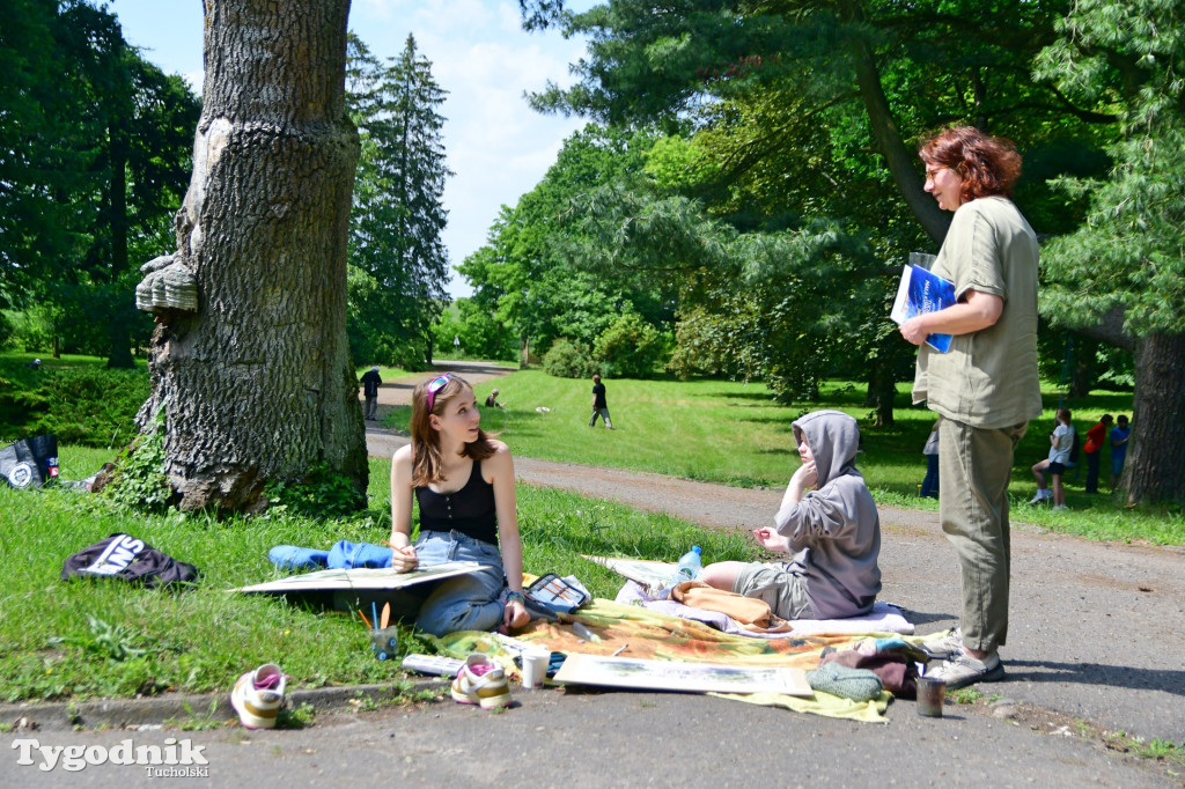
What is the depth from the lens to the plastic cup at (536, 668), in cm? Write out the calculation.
Edges: (535, 647), (535, 688)
Physical size parallel to the image plane ≈ 18.7 cm
Size in the image = 688 - 647 = 41 px
Focal length ≈ 940 px
Distance = focal length · physical size / size in the image = 940 · 18.7 / 41 = 428.7 cm
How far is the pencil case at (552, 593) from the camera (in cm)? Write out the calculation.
Edges: (523, 590), (590, 597)
Physical size parallel to the image plane ≈ 39.4 cm
Size in the image = √((590 - 523)² + (597 - 590)²) = 67 px
Distance = focal length · physical size / size in the image = 940 · 39.4 / 67 = 552.8 cm
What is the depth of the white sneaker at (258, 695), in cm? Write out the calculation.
Edges: (264, 664), (263, 728)
Physical size parallel to the image plane ≈ 25.5 cm
Size in the image = √((264 - 263)² + (728 - 664)²) = 64 px
Distance = focal length · physical size / size in the image = 940 · 25.5 / 64 = 374.5 cm
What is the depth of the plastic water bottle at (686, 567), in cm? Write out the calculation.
Edges: (700, 547), (667, 587)
Physical size parallel to the image plane ≈ 37.5 cm
Size in the image = √((700 - 667)² + (587 - 547)²) = 52 px
Distance = focal length · physical size / size in the image = 940 · 37.5 / 52 = 677.9 cm
